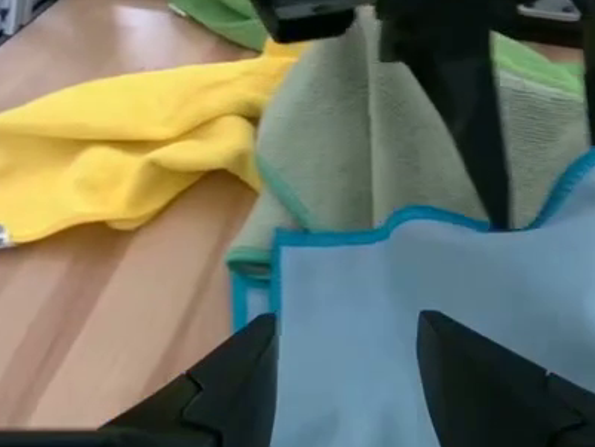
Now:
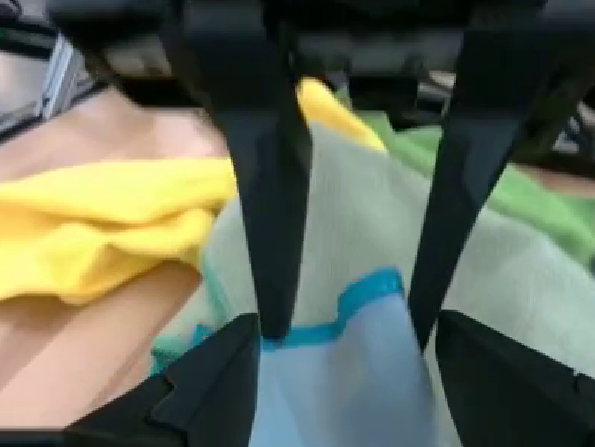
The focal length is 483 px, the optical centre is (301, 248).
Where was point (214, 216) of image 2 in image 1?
[252, 119]
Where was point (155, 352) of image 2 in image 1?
[231, 263]
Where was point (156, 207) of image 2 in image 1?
[183, 118]
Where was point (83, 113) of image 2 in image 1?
[47, 25]
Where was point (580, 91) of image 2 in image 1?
moved
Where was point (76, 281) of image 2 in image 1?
[123, 205]
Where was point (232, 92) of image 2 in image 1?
moved
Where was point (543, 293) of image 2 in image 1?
out of view
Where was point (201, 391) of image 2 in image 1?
on the gripper
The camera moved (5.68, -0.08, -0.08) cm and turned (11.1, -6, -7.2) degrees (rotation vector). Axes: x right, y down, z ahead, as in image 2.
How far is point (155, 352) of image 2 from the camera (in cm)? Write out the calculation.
Same point in image 1: (231, 263)
Lens distortion: small
Corrected for the turn = (231, 263) rotated by (-11.1, 6, 7.2) degrees = (274, 352)
Shift in x = 274 - 155 = 119 px
Pixels from centre = 274 - 301 = -27 px
Depth = (focal length × move right - pixels from centre × move ahead) / shift = (483 × 5.68 - (-27) × (-0.08)) / 119 = (2743.44 - 2.16) / 119 = 2741.28 / 119 = 23.0 cm
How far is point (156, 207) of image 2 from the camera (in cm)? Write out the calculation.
Same point in image 1: (183, 118)
Lens distortion: small
Corrected for the turn = (183, 118) rotated by (-11.1, 6, 7.2) degrees = (249, 206)
Shift in x = 249 - 156 = 93 px
Pixels from centre = 249 - 301 = -52 px
Depth = (focal length × move right - pixels from centre × move ahead) / shift = (483 × 5.68 - (-52) × (-0.08)) / 93 = (2743.44 - 4.16) / 93 = 2739.28 / 93 = 29.5 cm
